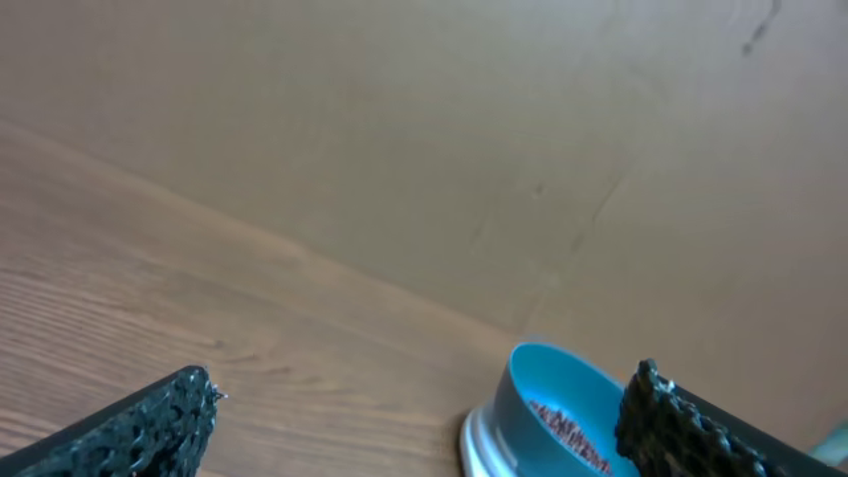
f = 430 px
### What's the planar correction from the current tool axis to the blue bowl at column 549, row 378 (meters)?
Move the gripper 0.132 metres to the right and 0.266 metres down.

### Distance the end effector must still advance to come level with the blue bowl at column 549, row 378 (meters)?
0.280 metres along the approach axis.

